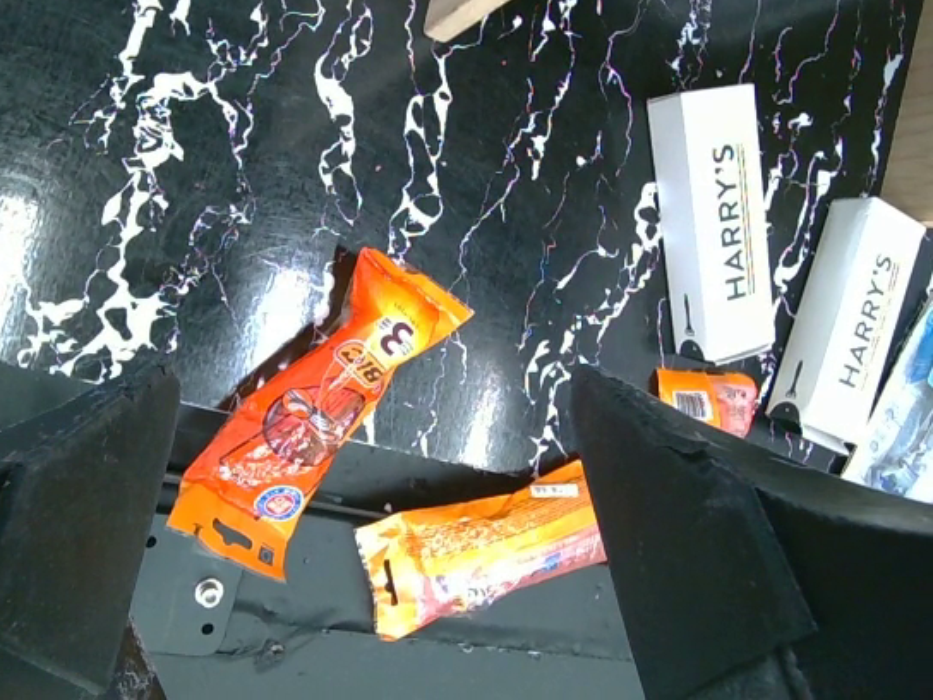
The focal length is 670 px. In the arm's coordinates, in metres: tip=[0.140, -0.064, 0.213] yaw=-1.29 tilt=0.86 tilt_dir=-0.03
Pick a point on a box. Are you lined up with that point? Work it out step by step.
Box: at (705, 150)
Spot straight below the gripper: (246, 308)
Error right in the image ≈ 0.266 m
Error up in the image ≈ 0.095 m
Image right, in the arm's axes = (cos(yaw), sin(yaw)) = (cos(-1.29), sin(-1.29)) = (0.277, -0.961)
Image up, in the arm's axes = (-sin(yaw), cos(yaw)) = (0.961, 0.277)
Move = error right × image right + error up × image up = 0.266 × (0.277, -0.961) + 0.095 × (0.961, 0.277) = (0.165, -0.229) m
New position = tip + move = (0.140, -0.064) + (0.165, -0.229) = (0.305, -0.293) m
Length of the move = √(0.165² + (-0.229)²) = 0.282 m
Lined up (within 0.02 m)? 0.282 ≥ 0.02, so no
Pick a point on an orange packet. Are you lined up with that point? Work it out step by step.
Orange packet: at (244, 493)
Spot straight below the gripper: (246, 308)
Error right in the image ≈ -0.005 m
Error up in the image ≈ -0.088 m
Image right, in the arm's axes = (cos(yaw), sin(yaw)) = (cos(-1.29), sin(-1.29)) = (0.277, -0.961)
Image up, in the arm's axes = (-sin(yaw), cos(yaw)) = (0.961, 0.277)
Move = error right × image right + error up × image up = -0.005 × (0.277, -0.961) + (-0.088) × (0.961, 0.277) = (-0.086, -0.020) m
New position = tip + move = (0.140, -0.064) + (-0.086, -0.020) = (0.054, -0.084) m
Length of the move = √((-0.086)² + (-0.020)²) = 0.088 m
Lined up (within 0.02 m)? 0.088 ≥ 0.02, so no
